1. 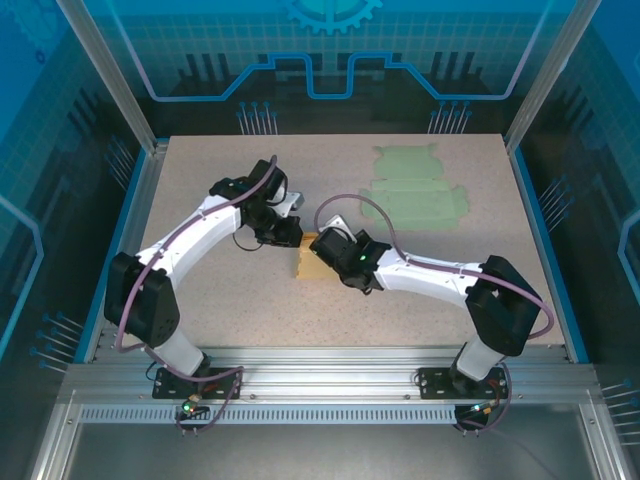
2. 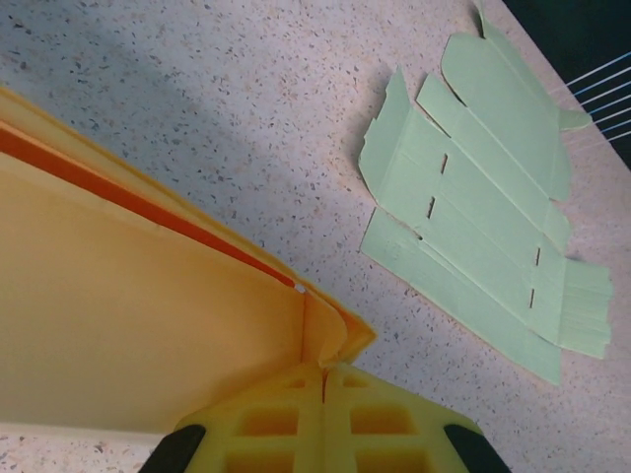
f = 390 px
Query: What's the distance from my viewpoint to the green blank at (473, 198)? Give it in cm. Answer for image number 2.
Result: about 32.6 centimetres
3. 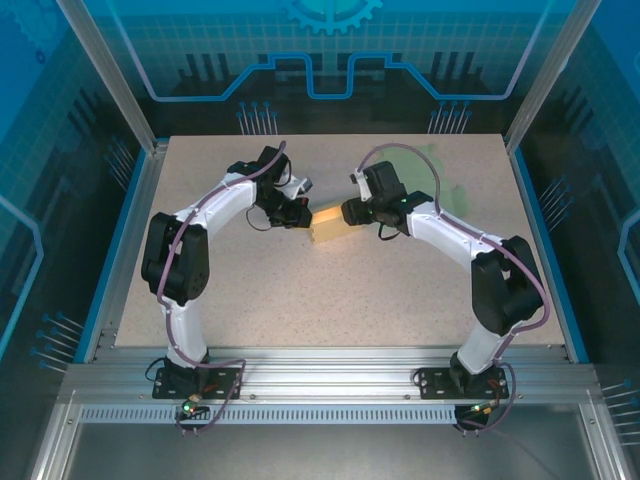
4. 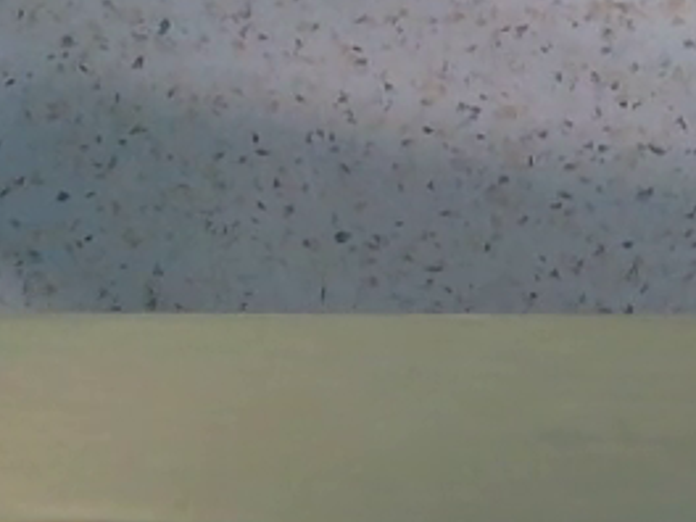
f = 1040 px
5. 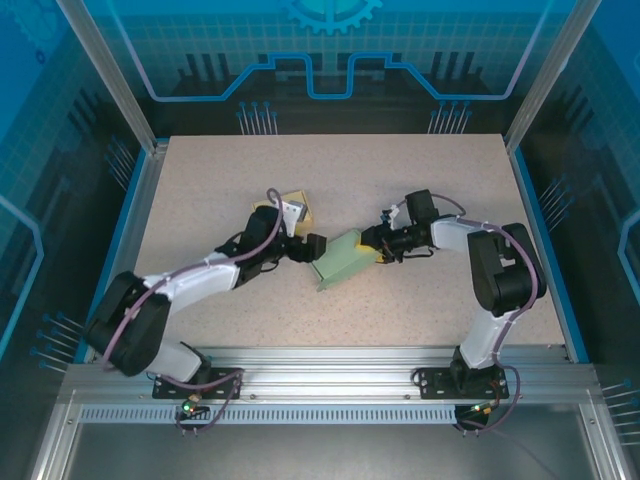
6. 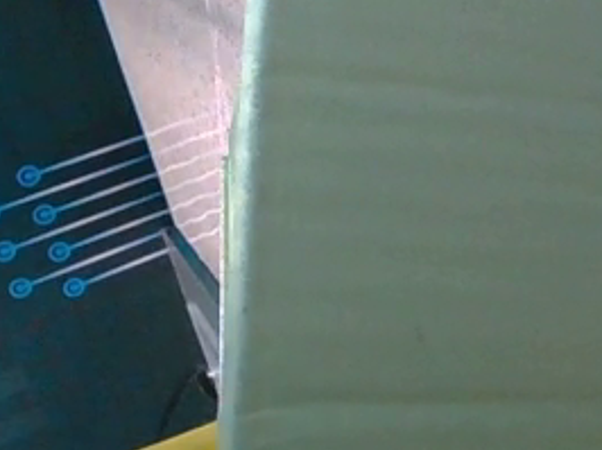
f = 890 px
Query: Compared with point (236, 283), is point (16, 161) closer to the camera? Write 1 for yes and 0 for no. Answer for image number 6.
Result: 0
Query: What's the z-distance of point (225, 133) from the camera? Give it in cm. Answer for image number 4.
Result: about 27.1 centimetres
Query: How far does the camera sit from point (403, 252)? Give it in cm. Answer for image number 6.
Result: about 7.0 centimetres
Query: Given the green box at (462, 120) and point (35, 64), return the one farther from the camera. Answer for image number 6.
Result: point (35, 64)
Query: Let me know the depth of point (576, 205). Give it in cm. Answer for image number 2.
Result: about 43.6 centimetres
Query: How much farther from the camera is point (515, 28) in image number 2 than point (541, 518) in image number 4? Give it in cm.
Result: 34.3 centimetres
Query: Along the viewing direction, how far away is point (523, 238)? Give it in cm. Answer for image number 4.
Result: about 24.0 centimetres
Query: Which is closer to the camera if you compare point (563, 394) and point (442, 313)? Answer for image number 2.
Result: point (442, 313)
